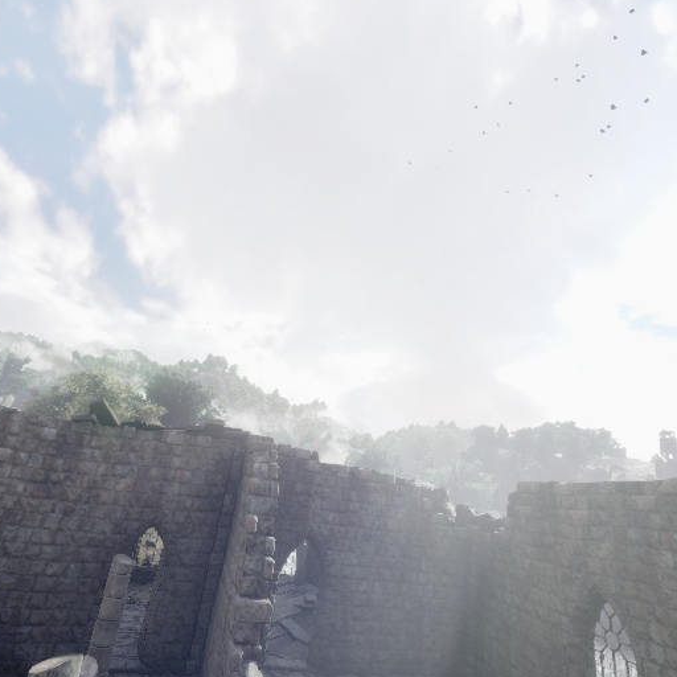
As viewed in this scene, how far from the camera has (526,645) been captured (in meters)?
13.4

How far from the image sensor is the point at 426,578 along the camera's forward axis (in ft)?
51.7

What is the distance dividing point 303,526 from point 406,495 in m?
4.29

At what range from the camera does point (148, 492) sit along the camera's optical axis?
13539 mm

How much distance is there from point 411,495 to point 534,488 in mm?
4434

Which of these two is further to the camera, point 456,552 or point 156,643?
point 456,552

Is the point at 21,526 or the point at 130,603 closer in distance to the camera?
the point at 21,526

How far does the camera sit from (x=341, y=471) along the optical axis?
15.9m

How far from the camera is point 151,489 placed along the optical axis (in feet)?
44.6

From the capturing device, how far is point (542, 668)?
1274 centimetres

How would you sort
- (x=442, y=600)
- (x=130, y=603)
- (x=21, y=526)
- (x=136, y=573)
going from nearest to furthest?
(x=21, y=526) < (x=442, y=600) < (x=130, y=603) < (x=136, y=573)

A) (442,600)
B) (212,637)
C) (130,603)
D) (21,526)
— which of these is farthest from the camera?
(130,603)

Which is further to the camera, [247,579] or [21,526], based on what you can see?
[21,526]

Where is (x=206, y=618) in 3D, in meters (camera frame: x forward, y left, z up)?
(12.69, 4.08, -8.69)

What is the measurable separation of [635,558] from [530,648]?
15.9 ft

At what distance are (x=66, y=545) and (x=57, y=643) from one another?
2555 millimetres

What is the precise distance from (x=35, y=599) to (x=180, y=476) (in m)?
5.01

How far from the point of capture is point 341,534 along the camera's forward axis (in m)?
15.2

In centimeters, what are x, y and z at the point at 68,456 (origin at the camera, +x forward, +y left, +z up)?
(1309, 869, -388)

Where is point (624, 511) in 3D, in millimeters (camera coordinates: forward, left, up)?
(11599, -7593, -4678)

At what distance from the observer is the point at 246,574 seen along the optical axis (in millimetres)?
9323

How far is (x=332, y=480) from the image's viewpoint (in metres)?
15.7

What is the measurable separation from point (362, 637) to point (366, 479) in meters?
5.20
